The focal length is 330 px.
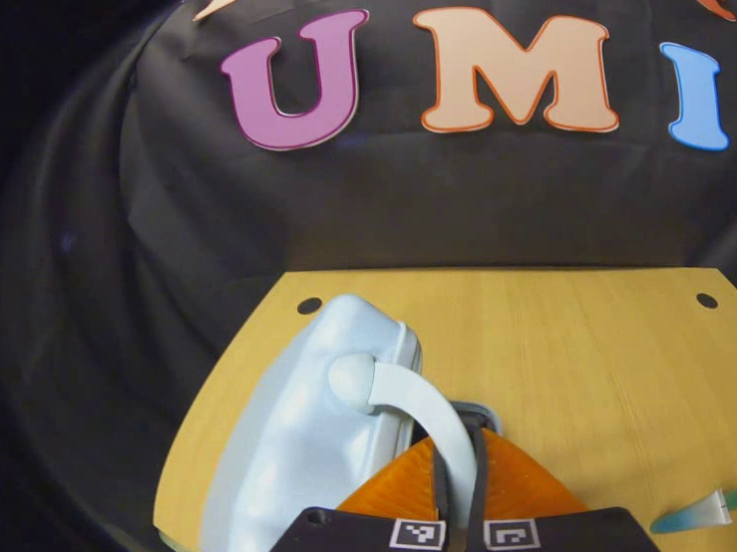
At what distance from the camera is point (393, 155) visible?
0.53 meters

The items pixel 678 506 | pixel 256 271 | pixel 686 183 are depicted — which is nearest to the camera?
pixel 678 506

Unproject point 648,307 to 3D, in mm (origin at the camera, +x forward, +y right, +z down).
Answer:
(415, 504, 57)

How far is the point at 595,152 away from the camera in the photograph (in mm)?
419

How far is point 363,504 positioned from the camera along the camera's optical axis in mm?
77

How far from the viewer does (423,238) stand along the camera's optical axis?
0.62 meters

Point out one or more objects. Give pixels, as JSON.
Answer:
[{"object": "suitcase handle", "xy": [417, 407]}]

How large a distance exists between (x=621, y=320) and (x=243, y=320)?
93.7cm

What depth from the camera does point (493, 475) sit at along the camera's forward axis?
3.35 inches

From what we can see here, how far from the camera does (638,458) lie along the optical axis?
216 millimetres

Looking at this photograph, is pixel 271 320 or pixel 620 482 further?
pixel 271 320

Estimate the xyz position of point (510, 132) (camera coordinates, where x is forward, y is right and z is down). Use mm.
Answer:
(448, 214, -283)

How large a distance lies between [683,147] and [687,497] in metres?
0.68

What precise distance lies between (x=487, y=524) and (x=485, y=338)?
44.4 centimetres

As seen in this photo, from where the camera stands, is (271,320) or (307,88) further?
(271,320)

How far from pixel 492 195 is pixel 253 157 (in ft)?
1.57

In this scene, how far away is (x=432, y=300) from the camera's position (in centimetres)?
57.8

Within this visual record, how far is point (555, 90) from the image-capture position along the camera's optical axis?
37.8 cm
